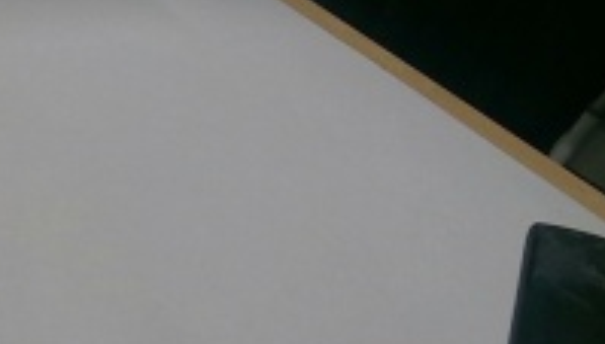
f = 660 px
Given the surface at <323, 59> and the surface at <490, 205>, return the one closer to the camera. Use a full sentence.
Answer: In the depth comparison of the surface at <323, 59> and the surface at <490, 205>, the closer one is the surface at <490, 205>.
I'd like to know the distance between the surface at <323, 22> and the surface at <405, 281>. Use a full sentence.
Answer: The vector from the surface at <323, 22> to the surface at <405, 281> has a length of 33.7 centimeters.
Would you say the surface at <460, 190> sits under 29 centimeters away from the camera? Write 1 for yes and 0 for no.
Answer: 0
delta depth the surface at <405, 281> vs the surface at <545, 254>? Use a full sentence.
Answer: The distance from the camera to the surface at <405, 281> exceeds that to the surface at <545, 254> by 19.6 centimeters.
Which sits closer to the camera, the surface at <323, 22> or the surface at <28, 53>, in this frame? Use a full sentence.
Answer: When the surface at <323, 22> and the surface at <28, 53> are compared by distance to the camera, the closer is the surface at <28, 53>.
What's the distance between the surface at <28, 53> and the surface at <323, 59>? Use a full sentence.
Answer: The distance separating the surface at <28, 53> and the surface at <323, 59> is roughly 21.1 centimeters.
